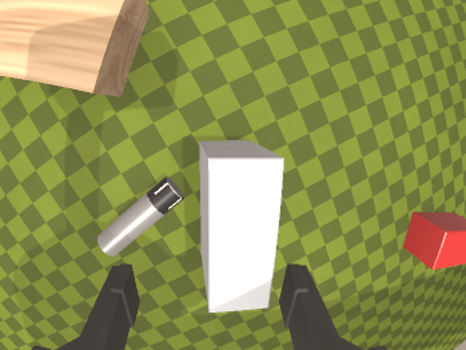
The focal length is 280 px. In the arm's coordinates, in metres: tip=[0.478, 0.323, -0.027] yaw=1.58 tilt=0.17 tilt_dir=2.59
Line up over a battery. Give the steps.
Battery: at (140, 217)
Going straight down, the gripper lands at: (201, 237)
Gap right in the picture ≈ -0.031 m
Gap up in the picture ≈ 0.019 m
Picture right, in the arm's axes = (cos(yaw), sin(yaw)) = (cos(1.58), sin(1.58)) = (-0.009, 1.000)
Picture up, in the arm's axes = (-sin(yaw), cos(yaw)) = (-1.000, -0.009)
Move = gap right * picture right + gap up * picture up = -0.031 * (-0.009, 1.000) + 0.019 * (-1.000, -0.009) = (-0.019, -0.031) m
Target = tip + move = (0.478, 0.323) + (-0.019, -0.031) = (0.459, 0.292) m
Length of the move = sqrt((-0.019)^2 + (-0.031)^2) = 0.036 m
Lined up already (within 0.02 m)? 0.036 >= 0.02, so no
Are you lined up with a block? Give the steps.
Block: at (24, 24)
Going straight down, the gripper lands at: (201, 237)
Gap right in the picture ≈ -0.065 m
Gap up in the picture ≈ 0.107 m
Picture right, in the arm's axes = (cos(yaw), sin(yaw)) = (cos(1.58), sin(1.58)) = (-0.009, 1.000)
Picture up, in the arm's axes = (-sin(yaw), cos(yaw)) = (-1.000, -0.009)
Move = gap right * picture right + gap up * picture up = -0.065 * (-0.009, 1.000) + 0.107 * (-1.000, -0.009) = (-0.106, -0.066) m
Target = tip + move = (0.478, 0.323) + (-0.106, -0.066) = (0.372, 0.257) m
Length of the move = sqrt((-0.106)^2 + (-0.066)^2) = 0.125 m
Lined up (within 0.02 m)? 0.125 >= 0.02, so no
